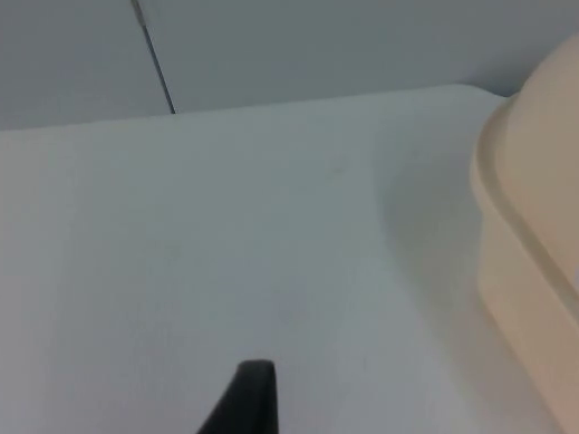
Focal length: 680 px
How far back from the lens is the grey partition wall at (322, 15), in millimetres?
566mm.
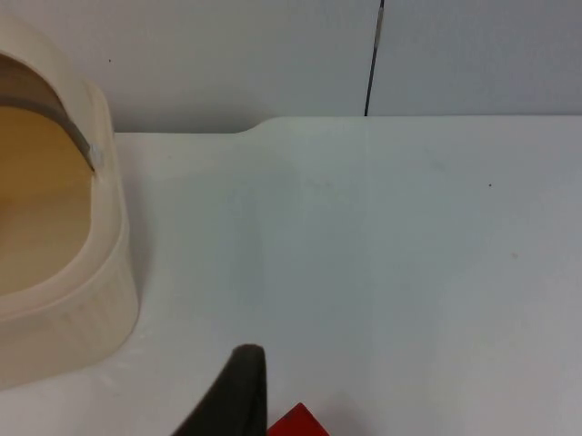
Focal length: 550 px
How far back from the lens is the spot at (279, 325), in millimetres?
511mm.
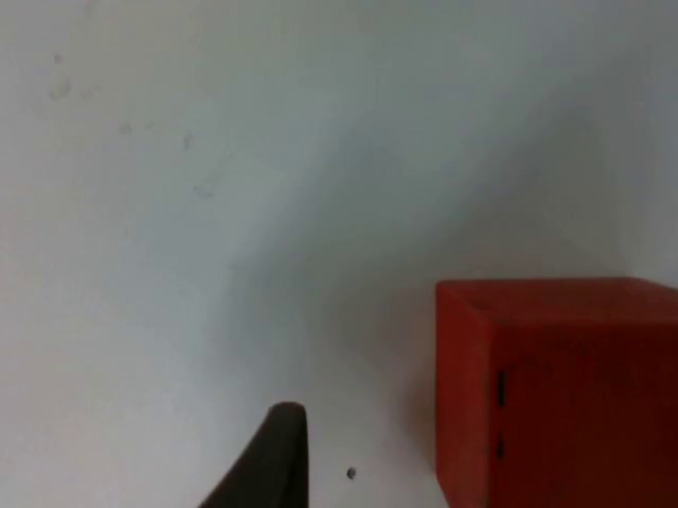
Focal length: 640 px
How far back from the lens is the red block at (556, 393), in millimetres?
110mm.
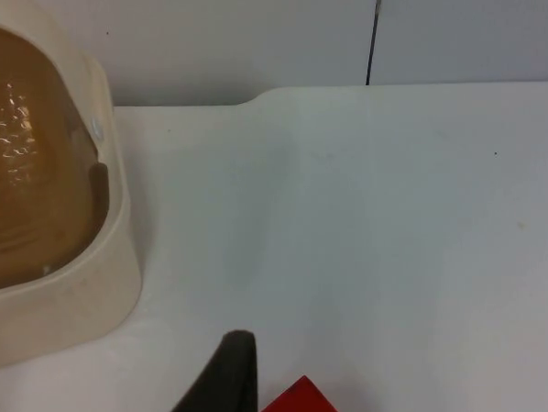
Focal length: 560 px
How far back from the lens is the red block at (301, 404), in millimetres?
405mm.
